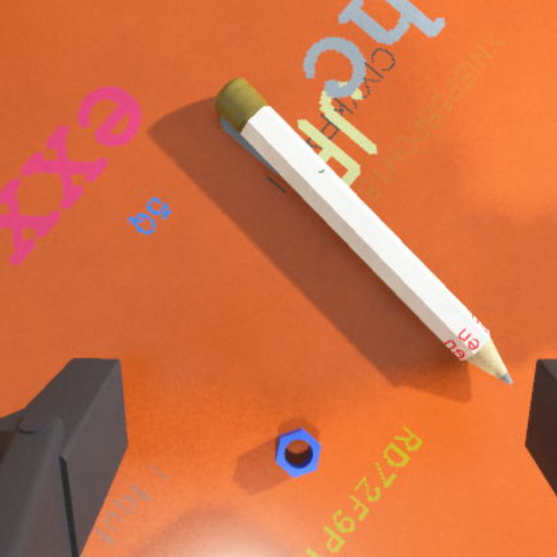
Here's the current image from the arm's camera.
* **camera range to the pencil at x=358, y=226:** 15.3 centimetres.
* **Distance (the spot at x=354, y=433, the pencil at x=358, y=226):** 5.0 centimetres.
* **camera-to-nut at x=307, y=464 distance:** 15.2 centimetres.
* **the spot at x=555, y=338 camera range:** 16.3 centimetres.
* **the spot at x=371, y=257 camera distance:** 15.4 centimetres.
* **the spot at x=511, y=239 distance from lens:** 16.5 centimetres.
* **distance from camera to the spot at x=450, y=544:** 15.7 centimetres.
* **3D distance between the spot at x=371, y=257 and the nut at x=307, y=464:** 5.1 centimetres.
